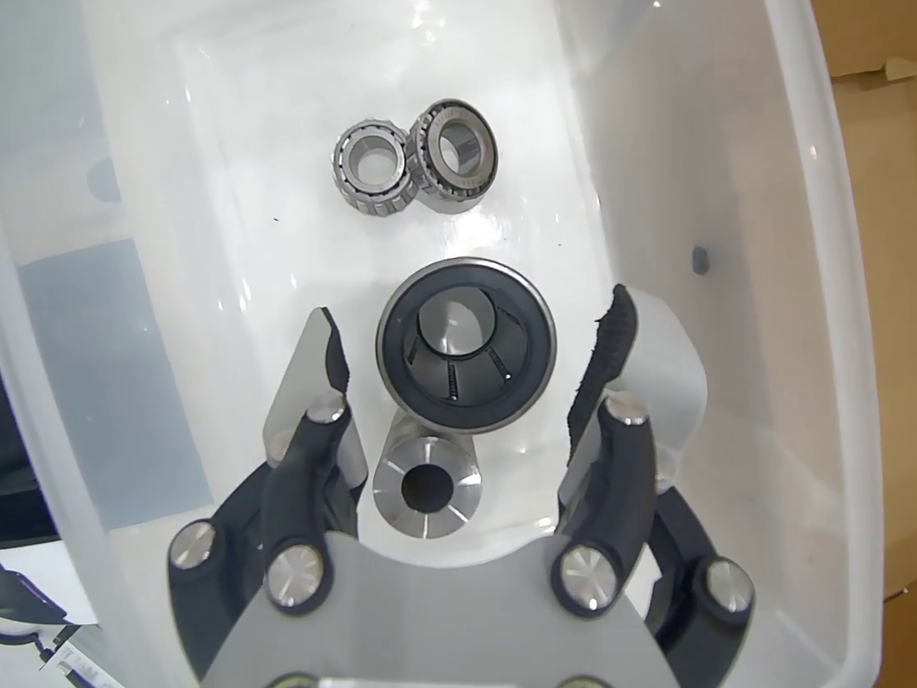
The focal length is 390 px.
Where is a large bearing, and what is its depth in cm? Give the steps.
Pixel: (369, 164)
Endpoints: (362, 122), (382, 215)
Span in pixels = sqrt((382 - 362)^2 + (215 - 122)^2) = 95 px
Actual span: about 3.8 cm
Distance from the camera = focal length * actual span / span in pixels = 390 * 3.8 / 95 = 15.6 cm
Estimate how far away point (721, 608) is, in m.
0.062
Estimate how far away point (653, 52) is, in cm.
12.2
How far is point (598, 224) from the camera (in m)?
0.175
